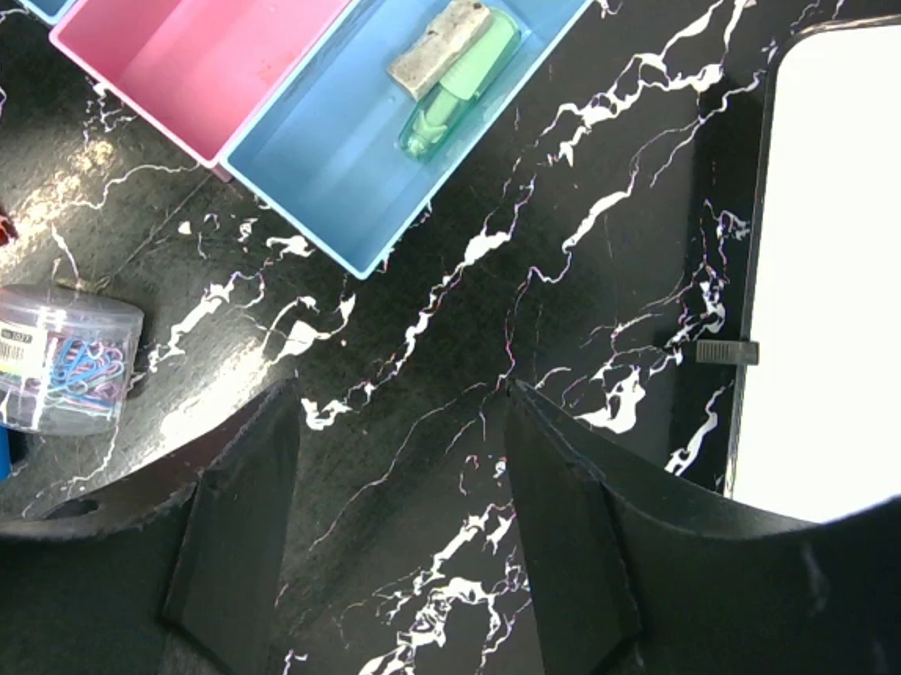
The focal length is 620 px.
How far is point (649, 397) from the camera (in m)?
0.359
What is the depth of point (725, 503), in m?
0.077
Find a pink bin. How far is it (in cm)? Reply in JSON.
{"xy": [195, 25], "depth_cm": 29.5}
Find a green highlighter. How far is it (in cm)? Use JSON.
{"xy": [473, 72], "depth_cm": 30.3}
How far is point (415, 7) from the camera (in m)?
0.311
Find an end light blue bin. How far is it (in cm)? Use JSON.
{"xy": [321, 156], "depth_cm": 31.1}
